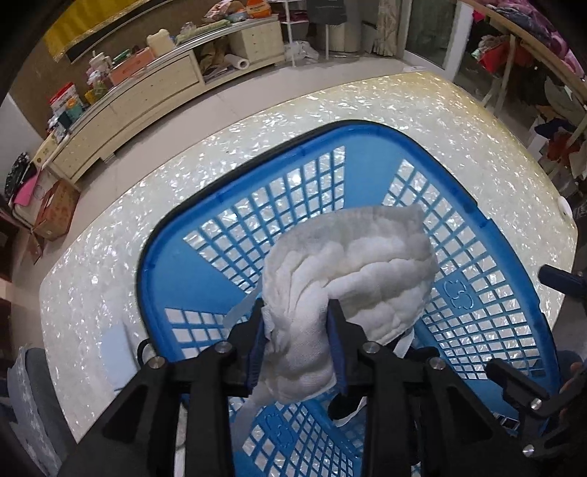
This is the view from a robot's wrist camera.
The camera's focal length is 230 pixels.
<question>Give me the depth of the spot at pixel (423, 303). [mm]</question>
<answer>142 mm</answer>
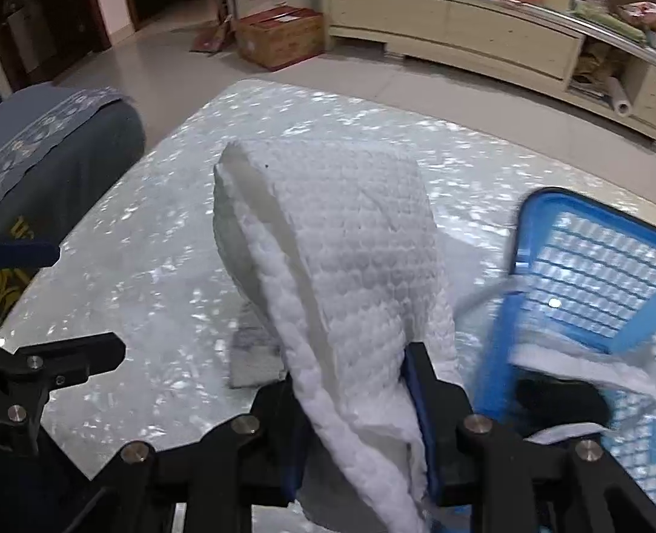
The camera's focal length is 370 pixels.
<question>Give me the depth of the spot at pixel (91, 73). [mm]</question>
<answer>1884 mm</answer>
